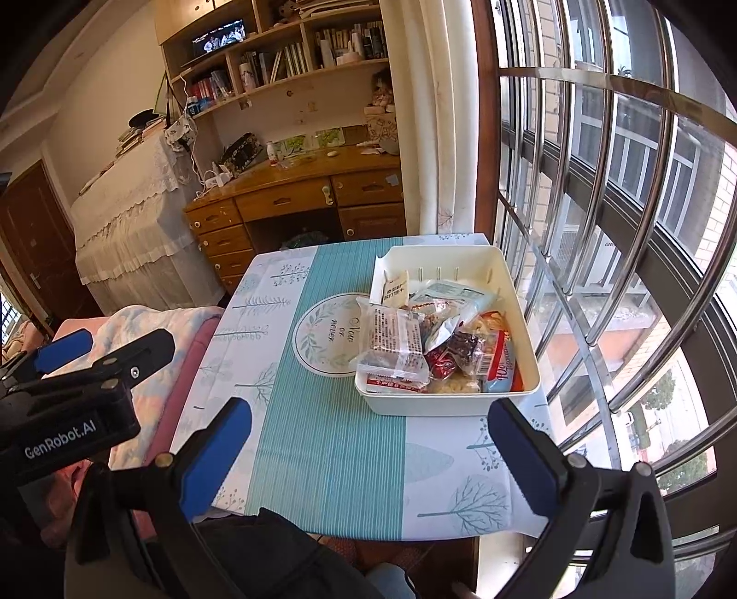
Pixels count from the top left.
From where the picture was taken, pixel x=389, y=120 is about 116.7 centimeters away.
Taking depth into account, pixel x=296, y=208 and pixel x=251, y=500 are 115.1 centimeters apart.
Pixel x=296, y=208 is more remote from the camera than pixel x=138, y=328 by 33.5 centimeters.
In terms of distance to the camera, between pixel x=291, y=120 and pixel x=461, y=86 the larger belongs to pixel x=291, y=120.
The distance from pixel x=461, y=86 to pixel x=535, y=399 is 57.7 centimeters.
In camera coordinates, pixel x=251, y=500 has a depth of 33.0 centimeters.
The estimated depth of pixel x=535, y=399 from the camera is 37.5 centimeters.
The distance from pixel x=138, y=328 to pixel x=291, y=120 is 134.9 centimeters.
